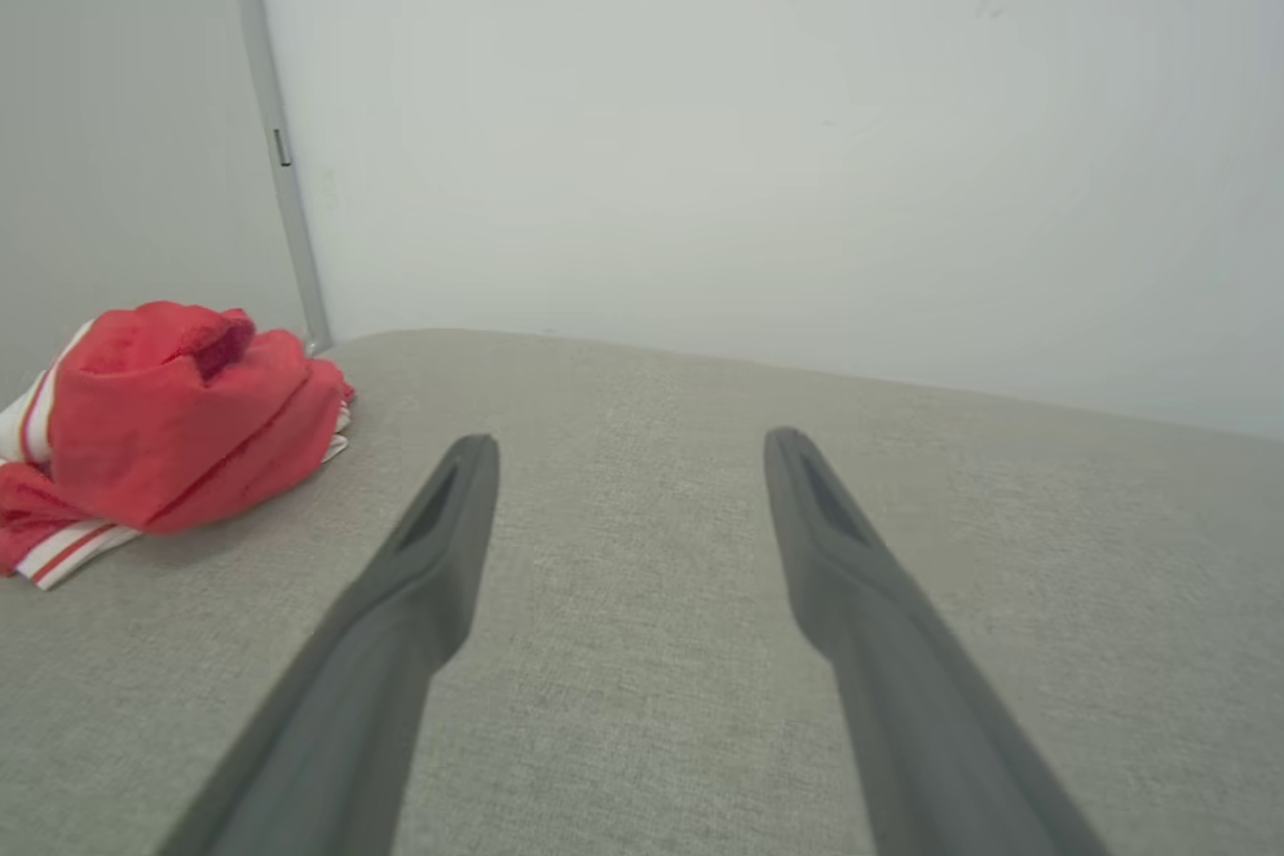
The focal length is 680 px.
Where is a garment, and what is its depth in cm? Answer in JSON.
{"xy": [157, 434], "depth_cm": 25.4}
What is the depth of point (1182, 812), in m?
0.21
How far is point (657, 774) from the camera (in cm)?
21.5
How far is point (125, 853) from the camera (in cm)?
19.1
